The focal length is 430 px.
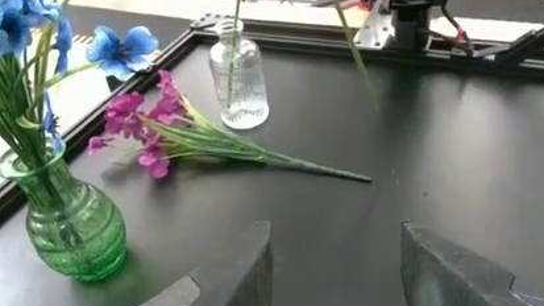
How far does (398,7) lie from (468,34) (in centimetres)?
14.6

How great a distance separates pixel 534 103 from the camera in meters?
0.52

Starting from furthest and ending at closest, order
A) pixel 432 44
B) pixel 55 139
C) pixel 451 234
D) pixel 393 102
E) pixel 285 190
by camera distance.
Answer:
pixel 432 44 > pixel 393 102 > pixel 285 190 > pixel 451 234 > pixel 55 139

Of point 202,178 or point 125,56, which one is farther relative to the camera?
point 202,178

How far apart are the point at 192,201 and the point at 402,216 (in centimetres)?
22.1

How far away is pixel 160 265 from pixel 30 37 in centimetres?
23.1

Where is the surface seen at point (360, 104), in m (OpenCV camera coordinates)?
(0.118, -0.064, 0.566)

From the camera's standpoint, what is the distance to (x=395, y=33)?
640 mm

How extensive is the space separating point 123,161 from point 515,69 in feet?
1.76

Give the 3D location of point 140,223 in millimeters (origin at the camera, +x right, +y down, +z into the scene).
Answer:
(-137, 74, 452)

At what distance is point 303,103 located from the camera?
58.2 cm

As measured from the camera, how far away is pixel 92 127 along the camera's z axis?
0.58m

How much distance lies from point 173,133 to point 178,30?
2.53 m

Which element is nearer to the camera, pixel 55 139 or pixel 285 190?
pixel 55 139

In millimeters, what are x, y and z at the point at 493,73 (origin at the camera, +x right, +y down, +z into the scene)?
(312, -112, 583)

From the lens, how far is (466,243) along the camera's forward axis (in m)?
0.38

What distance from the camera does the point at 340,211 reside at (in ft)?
1.40

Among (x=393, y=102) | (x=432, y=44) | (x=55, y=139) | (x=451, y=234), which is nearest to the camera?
(x=55, y=139)

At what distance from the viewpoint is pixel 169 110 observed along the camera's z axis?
0.56 meters

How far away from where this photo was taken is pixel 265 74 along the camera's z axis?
2.148 feet

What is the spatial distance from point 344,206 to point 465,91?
0.858 ft

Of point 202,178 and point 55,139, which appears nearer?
point 55,139

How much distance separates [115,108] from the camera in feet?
1.60
